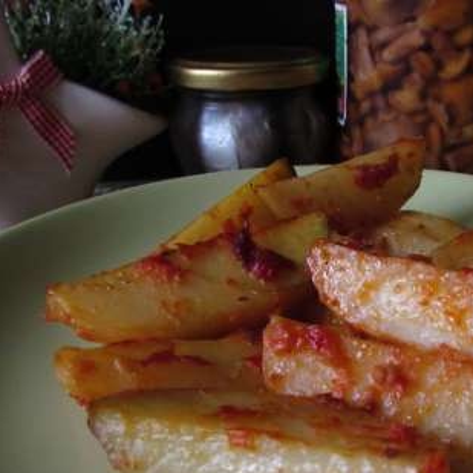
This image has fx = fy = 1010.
### The jar lid at column 250, row 69 to the red checkered ribbon bow at column 9, row 97, how far, in mm? A rough figure will do. Just the number.
96

### Which is farther out, the spot at column 326, row 260 or the jar lid?
jar lid

### Find which of the golden potato wedge at column 251, row 437 and the red checkered ribbon bow lies farther from the camera.
red checkered ribbon bow

